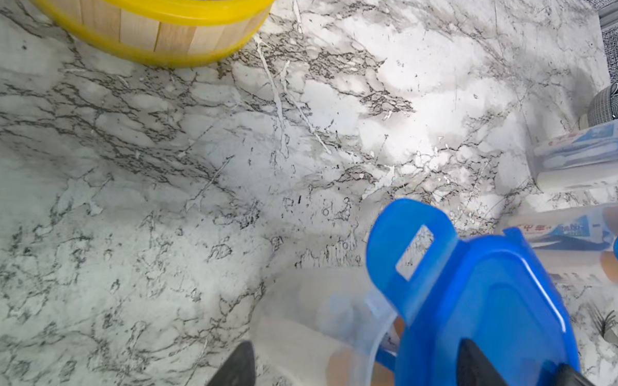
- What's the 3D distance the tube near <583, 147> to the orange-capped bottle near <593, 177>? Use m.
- Approx. 0.033 m.
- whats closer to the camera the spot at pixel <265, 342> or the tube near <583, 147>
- The spot at pixel <265, 342>.
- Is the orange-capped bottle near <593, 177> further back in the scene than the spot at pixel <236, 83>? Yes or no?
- Yes.
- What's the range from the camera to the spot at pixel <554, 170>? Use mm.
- Approx. 401 mm.
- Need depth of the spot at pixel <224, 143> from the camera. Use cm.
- Approx. 24.0 cm.
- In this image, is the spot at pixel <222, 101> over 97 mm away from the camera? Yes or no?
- Yes.
